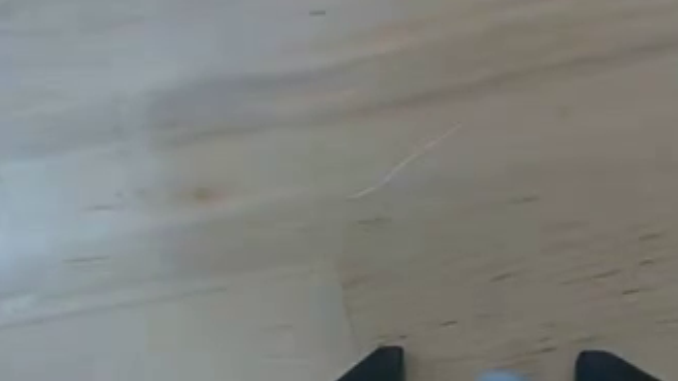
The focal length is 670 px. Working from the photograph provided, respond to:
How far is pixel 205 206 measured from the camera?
4.10 inches

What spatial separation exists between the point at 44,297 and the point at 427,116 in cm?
6.7

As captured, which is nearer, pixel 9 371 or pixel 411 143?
pixel 411 143

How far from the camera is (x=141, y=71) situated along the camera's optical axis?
0.329ft

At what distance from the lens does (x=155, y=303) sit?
0.360 feet

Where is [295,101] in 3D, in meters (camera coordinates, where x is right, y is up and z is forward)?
(-0.006, 0.012, 0.098)

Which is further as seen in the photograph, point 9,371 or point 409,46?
point 9,371

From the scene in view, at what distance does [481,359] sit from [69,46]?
0.075 metres

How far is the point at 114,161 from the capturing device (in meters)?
0.105

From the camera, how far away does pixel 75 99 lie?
0.339ft

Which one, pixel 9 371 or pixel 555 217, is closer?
pixel 555 217

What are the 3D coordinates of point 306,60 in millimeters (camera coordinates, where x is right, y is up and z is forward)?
(-4, 17, 96)

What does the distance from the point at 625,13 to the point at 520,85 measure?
0.016 m

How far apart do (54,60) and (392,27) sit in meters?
0.047

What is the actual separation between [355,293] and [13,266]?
0.176ft

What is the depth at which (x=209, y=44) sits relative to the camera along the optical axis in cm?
9.8

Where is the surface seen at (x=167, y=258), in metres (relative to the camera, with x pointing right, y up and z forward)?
(-0.026, -0.011, 0.107)

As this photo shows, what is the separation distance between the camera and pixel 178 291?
10.8 cm

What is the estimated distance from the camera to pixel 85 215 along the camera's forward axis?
0.108 metres

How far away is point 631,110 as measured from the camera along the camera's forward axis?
0.293ft
